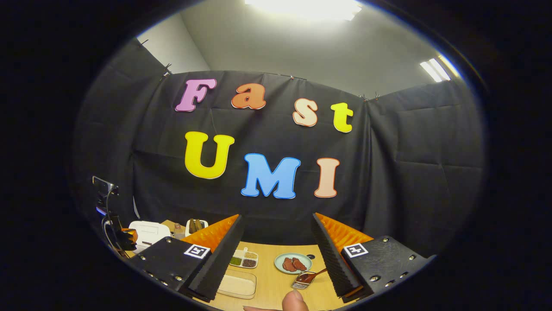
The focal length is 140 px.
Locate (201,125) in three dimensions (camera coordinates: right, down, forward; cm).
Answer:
(-47.1, -23.4, 75.9)

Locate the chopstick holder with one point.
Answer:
(300, 281)

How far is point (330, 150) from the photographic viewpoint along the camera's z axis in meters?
0.915

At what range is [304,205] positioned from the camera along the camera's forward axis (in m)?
0.860

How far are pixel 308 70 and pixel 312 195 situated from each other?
2569 millimetres

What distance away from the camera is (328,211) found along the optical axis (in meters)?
0.877

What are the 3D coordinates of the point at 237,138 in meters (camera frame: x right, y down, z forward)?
(-0.234, -0.139, 0.808)

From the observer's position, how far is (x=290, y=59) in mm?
1887

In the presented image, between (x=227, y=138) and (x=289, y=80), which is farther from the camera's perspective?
(x=289, y=80)

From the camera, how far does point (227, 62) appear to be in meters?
2.007

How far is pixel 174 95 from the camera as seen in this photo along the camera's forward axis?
70.8 centimetres

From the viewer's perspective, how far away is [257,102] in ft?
2.761

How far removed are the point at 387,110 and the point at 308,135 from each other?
0.735 metres

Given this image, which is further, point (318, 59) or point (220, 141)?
point (318, 59)

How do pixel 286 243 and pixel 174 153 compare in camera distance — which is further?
pixel 286 243

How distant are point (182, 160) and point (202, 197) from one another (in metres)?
0.294

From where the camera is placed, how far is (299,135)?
0.883 meters

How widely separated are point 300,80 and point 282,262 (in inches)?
55.37
